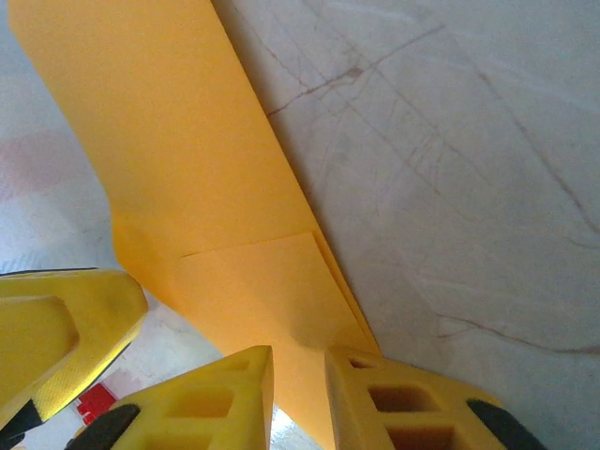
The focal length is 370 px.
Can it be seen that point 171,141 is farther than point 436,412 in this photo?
Yes

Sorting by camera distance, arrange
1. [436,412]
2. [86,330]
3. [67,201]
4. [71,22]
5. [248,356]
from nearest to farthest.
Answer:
[436,412] < [248,356] < [71,22] < [86,330] < [67,201]

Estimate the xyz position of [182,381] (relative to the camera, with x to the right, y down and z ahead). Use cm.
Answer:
(-2.2, 3.1, 7.2)

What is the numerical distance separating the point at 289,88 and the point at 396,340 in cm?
5.4

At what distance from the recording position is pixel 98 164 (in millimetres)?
132

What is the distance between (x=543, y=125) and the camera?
45 mm

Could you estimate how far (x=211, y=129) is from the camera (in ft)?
0.270

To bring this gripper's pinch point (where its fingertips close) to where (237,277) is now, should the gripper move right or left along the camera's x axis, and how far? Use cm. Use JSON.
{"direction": "left", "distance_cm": 1.7}

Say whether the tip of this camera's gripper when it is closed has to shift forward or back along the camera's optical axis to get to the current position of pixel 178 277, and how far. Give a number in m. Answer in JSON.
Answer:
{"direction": "forward", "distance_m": 0.033}

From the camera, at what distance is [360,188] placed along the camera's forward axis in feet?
0.217

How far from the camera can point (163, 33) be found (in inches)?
3.11

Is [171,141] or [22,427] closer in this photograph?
[171,141]

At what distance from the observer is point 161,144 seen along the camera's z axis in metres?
0.098

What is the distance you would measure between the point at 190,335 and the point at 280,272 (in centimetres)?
7.6

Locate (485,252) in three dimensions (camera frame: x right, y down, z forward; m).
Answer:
(0.029, 0.004, 0.056)

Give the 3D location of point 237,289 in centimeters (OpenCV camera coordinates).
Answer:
(-1.6, 1.8, 10.4)

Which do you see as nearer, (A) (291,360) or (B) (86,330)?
(A) (291,360)

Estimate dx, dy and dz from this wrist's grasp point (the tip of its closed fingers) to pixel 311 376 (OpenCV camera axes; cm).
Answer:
(0.3, 0.5, 0.6)

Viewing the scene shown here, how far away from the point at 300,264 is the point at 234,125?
0.033 m

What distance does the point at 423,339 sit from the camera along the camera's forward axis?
2.80 inches

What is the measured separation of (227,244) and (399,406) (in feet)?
0.182

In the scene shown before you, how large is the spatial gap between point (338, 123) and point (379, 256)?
0.084 ft

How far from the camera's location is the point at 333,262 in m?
0.077

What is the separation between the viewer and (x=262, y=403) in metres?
0.068

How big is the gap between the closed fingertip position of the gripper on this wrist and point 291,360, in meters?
0.009

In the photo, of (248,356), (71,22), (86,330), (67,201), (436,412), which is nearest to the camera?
(436,412)

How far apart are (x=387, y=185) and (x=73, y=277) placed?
119 mm
